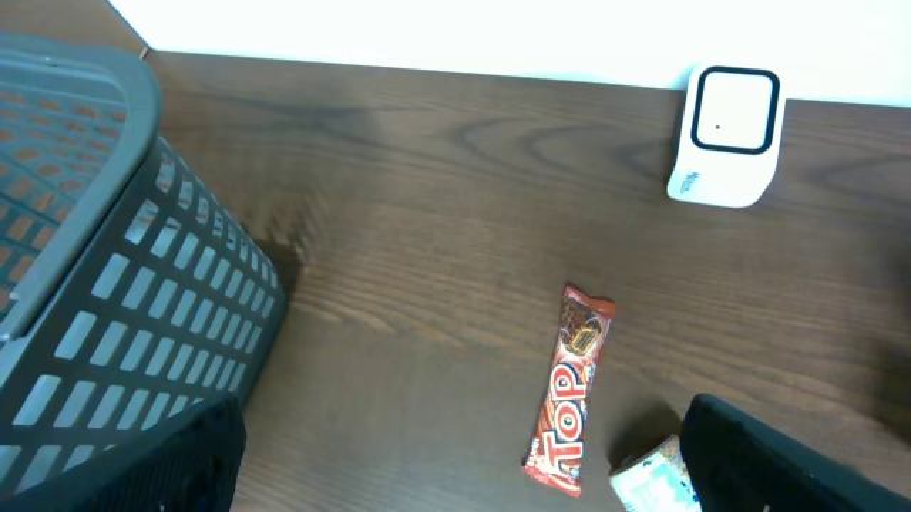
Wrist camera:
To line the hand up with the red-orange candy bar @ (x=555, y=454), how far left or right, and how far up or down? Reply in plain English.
The alignment correction needed for the red-orange candy bar @ (x=555, y=454) in the gripper's frame is 0.084 metres to the right and 0.257 metres down.
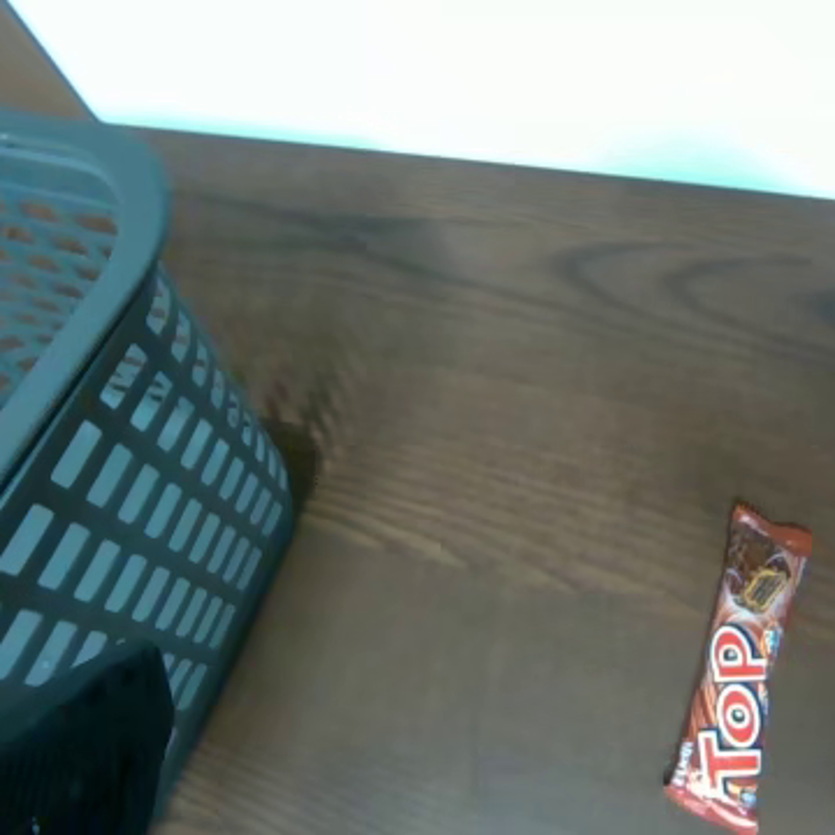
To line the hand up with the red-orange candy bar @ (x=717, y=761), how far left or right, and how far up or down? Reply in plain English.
The alignment correction needed for the red-orange candy bar @ (x=717, y=761) in the gripper's frame is 0.109 metres to the right and 0.279 metres down.
